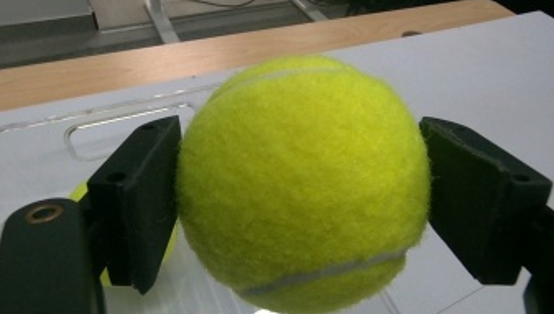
Q: What is the depth value of the yellow tennis ball seen at (x=304, y=180)? Don't use digits.
A: eight centimetres
Q: Which is the more distant of the bin seen at (x=36, y=165) and the surface at (x=482, y=32)?
A: the surface at (x=482, y=32)
Q: Does the camera see the surface at (x=173, y=40) at a greater distance than the surface at (x=191, y=203)?
A: yes
Q: how far between the surface at (x=133, y=199) and the yellow tennis ball seen at (x=304, y=180)
Don't use digits.
A: four centimetres
Q: From where the camera stands, is the surface at (x=133, y=199) or the surface at (x=12, y=48) closer?
A: the surface at (x=133, y=199)
Q: How far does the surface at (x=382, y=245) lie from the point of view of this shot? Don't use digits.
A: eight centimetres
Q: How far away does the surface at (x=252, y=130) sit from the point where this was shot? Don't use digits.
A: eight centimetres
Q: How far would I have to move to get from the bin seen at (x=36, y=165) to the surface at (x=191, y=203) in a straight line? Don't use digits.
A: twenty-five centimetres
